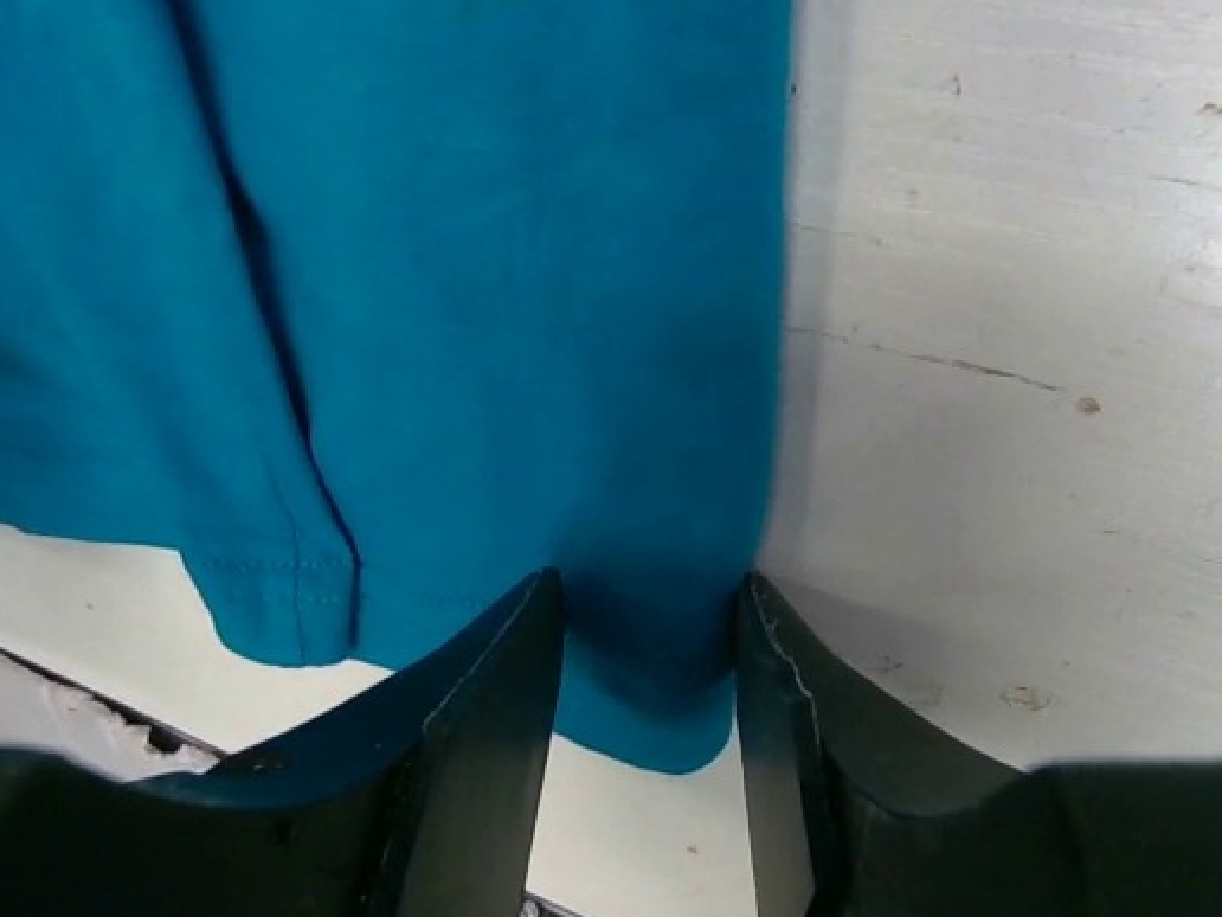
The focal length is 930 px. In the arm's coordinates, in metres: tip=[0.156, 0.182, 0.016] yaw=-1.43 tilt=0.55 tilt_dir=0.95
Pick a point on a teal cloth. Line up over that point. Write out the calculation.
Teal cloth: pixel (358, 231)
Going straight down, the gripper lands at: (648, 596)
Gap right in the image ≈ -0.044 m
Gap up in the image ≈ 0.055 m
Image right, in the arm's axes = (cos(yaw), sin(yaw)) = (cos(-1.43), sin(-1.43)) = (0.140, -0.990)
Image up, in the arm's axes = (-sin(yaw), cos(yaw)) = (0.990, 0.140)
Move = gap right * image right + gap up * image up = -0.044 * (0.140, -0.990) + 0.055 * (0.990, 0.140) = (0.048, 0.051) m
Goal = tip + move = (0.156, 0.182) + (0.048, 0.051) = (0.204, 0.233) m
Distance to move = sqrt(0.048^2 + 0.051^2) = 0.070 m
Already lined up (within 0.02 m)? 0.070 >= 0.02, so no
